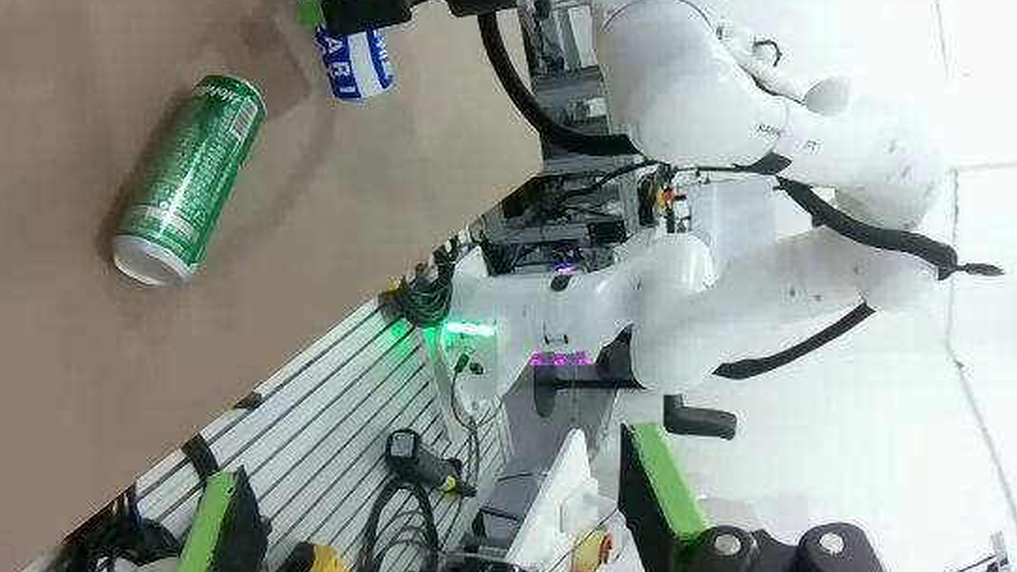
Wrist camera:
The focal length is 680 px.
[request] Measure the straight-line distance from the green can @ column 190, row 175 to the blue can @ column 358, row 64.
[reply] About 0.200 m.
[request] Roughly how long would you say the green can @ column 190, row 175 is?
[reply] About 0.140 m.
